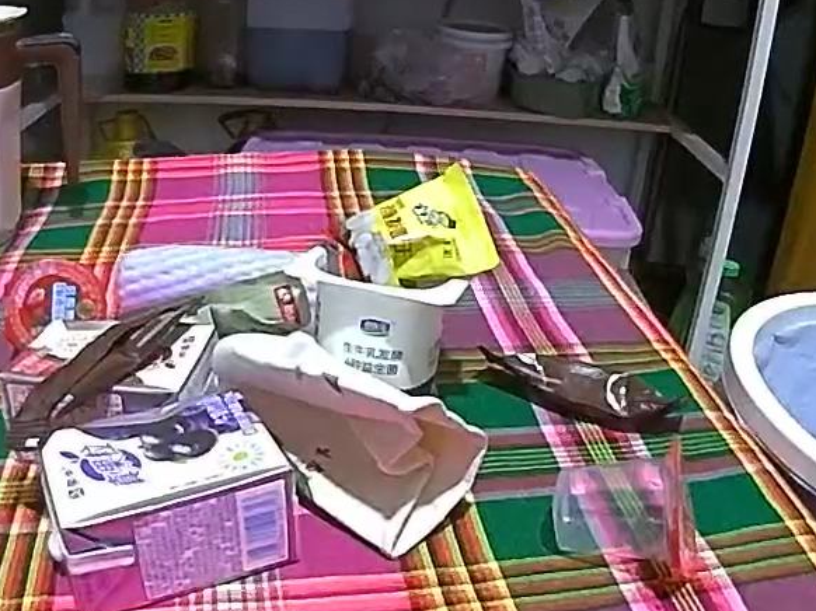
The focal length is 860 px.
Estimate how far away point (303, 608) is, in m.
0.253
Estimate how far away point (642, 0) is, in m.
1.317
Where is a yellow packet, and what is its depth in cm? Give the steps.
Position in the image: (422, 236)
Endpoints: (357, 261), (483, 212)
Size in pixels = √((483 − 357)² + (261 − 212)²) = 135 px
Actual size ≈ 5.2 cm
Depth = focal length × actual size / size in pixels = 860 × 5.2 / 135 = 33.1 cm
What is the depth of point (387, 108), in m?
1.234
